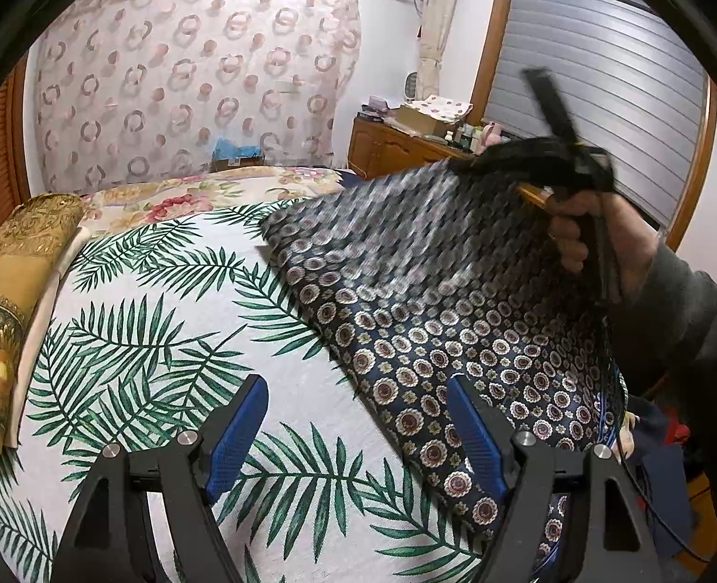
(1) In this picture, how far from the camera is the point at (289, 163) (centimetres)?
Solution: 186.8 centimetres.
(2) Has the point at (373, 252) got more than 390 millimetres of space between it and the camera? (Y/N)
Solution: N.
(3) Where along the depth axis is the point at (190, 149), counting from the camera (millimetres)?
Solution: 1460 millimetres.
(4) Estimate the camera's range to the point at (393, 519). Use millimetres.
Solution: 121 millimetres.
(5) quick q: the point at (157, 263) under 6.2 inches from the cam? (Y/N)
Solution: N.
